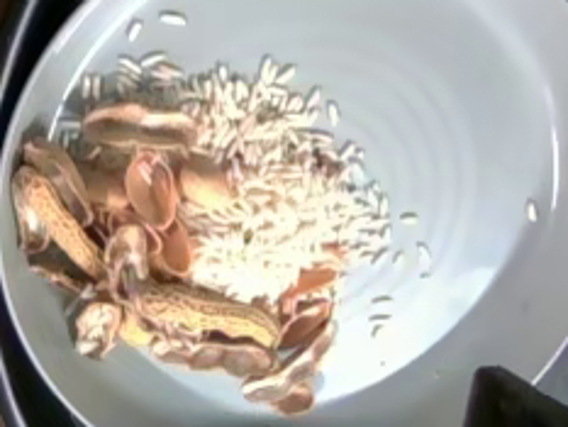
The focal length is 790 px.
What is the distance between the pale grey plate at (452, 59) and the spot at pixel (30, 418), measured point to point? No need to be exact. 0.17 m
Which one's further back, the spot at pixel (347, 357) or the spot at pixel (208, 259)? the spot at pixel (347, 357)
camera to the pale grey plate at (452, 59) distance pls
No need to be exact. 0.25 m
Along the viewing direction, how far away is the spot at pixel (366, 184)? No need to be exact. 0.26 m
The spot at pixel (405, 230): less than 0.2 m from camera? nope
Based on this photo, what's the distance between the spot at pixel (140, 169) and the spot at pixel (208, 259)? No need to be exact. 0.03 m
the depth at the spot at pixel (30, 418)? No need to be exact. 0.24 m
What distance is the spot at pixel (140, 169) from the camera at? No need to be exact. 0.23 m
